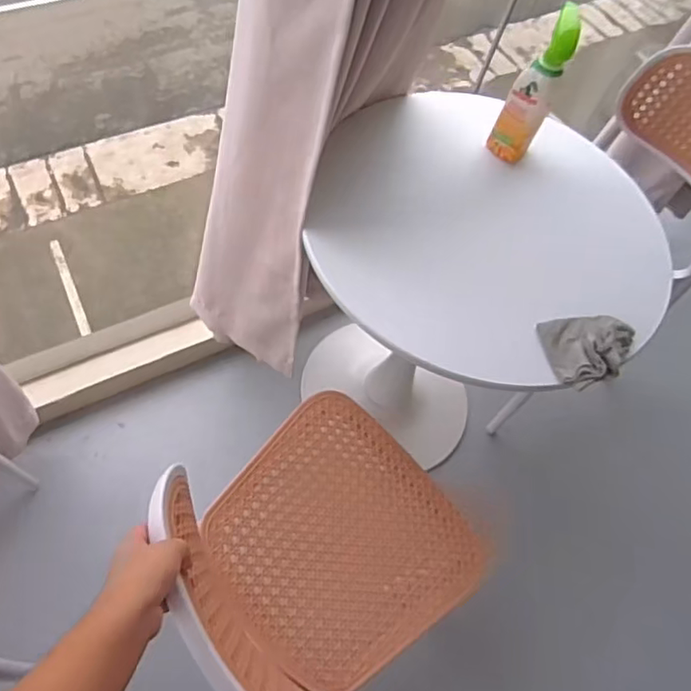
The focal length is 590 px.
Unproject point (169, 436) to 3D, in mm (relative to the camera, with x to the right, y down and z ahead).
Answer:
(-419, 212, 1352)

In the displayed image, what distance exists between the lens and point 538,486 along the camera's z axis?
1.45 m

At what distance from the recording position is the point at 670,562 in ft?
4.92

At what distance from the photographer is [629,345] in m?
0.83

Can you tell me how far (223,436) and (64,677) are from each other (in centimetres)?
103.8

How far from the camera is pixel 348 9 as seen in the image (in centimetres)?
60.5

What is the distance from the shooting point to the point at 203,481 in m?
1.38

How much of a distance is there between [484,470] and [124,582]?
113.8cm

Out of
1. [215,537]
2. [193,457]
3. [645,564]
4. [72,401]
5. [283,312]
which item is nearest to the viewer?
[215,537]

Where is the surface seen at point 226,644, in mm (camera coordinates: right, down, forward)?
(-107, 260, 515)

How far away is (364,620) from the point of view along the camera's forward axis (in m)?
0.84

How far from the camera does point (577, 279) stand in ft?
2.98

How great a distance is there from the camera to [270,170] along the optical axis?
868mm

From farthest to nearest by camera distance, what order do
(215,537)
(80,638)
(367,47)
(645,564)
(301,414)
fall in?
(645,564), (301,414), (215,537), (367,47), (80,638)

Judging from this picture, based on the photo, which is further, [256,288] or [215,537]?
[256,288]

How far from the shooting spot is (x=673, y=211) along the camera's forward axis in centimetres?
167.2

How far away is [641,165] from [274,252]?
3.450ft

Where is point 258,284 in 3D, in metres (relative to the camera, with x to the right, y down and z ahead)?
(-0.163, -0.111, 1.047)

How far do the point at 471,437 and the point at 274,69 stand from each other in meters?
1.01

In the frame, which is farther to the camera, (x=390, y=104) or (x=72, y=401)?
(x=72, y=401)

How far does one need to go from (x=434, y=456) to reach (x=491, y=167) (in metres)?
0.73

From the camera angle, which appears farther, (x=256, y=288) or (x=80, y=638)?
(x=256, y=288)

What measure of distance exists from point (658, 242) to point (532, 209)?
0.19m
